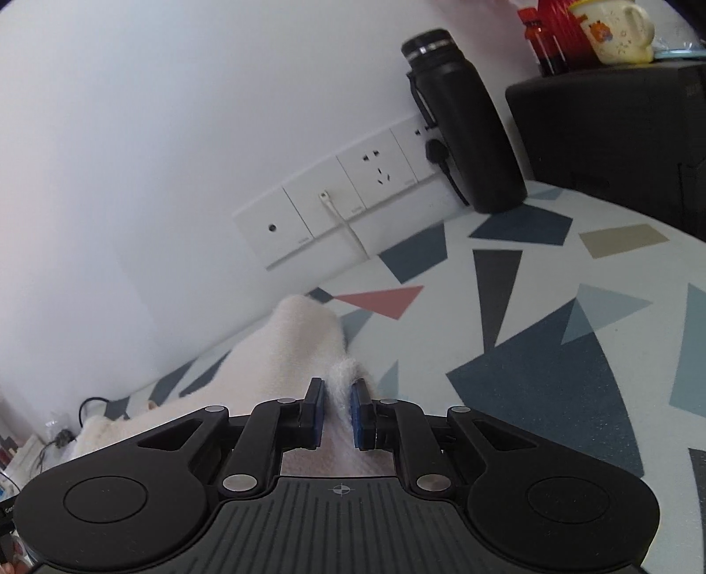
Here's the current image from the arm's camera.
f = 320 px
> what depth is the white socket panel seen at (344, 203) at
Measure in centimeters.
45 cm
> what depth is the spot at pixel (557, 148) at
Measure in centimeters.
32 cm
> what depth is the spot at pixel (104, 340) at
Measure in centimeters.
52 cm
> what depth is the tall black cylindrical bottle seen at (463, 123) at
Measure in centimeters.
33 cm
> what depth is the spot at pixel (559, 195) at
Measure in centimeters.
33 cm
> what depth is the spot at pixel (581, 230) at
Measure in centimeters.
26 cm
